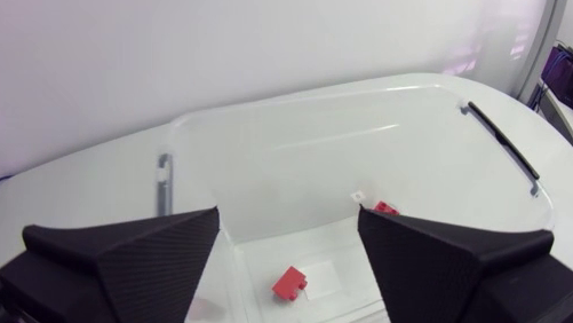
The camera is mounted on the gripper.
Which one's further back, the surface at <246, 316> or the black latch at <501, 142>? The surface at <246, 316>.
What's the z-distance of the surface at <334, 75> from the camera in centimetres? About 55.0cm.
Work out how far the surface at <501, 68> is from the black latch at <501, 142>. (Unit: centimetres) About 117.1cm.
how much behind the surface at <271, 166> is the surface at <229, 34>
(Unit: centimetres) About 15.6cm.
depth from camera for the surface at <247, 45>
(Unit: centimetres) About 42.3cm.
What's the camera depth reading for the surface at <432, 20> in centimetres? About 53.4cm.
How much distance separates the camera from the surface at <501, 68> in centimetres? About 86.8cm.
